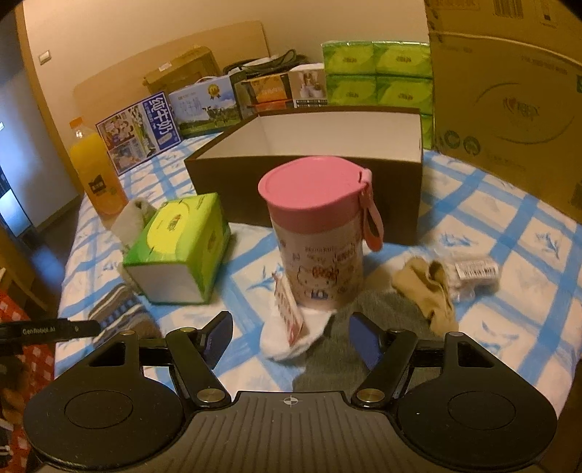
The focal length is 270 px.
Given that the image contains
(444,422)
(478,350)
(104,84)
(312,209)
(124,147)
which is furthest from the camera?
(104,84)

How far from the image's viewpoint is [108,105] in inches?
47.08

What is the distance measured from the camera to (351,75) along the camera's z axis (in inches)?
20.79

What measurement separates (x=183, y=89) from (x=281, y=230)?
89.1 cm

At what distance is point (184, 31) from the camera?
4.012 feet

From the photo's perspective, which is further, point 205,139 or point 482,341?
point 205,139

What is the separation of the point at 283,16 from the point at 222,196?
1.633 meters

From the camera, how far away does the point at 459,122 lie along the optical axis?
419 millimetres

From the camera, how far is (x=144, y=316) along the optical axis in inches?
11.43

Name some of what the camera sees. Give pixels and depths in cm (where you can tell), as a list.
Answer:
- pink-lidded cup [320,233]: 21.8 cm
- white sock [275,343]: 25.1 cm
- open brown box [230,188]: 38.4 cm
- tan sock [426,287]: 24.8 cm
- big carton [509,109]
- small clear packet [473,273]

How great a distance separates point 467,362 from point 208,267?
297 mm

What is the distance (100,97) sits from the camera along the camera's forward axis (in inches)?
45.07

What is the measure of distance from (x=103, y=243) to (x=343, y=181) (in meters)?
0.529

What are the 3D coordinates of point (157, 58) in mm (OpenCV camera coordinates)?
(-817, -1181, 1210)

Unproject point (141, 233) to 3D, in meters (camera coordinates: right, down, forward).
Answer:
(-0.196, -0.022, 0.320)

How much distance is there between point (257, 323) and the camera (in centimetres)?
29.0

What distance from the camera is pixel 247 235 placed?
0.404 meters

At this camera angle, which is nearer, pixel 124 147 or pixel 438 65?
pixel 438 65
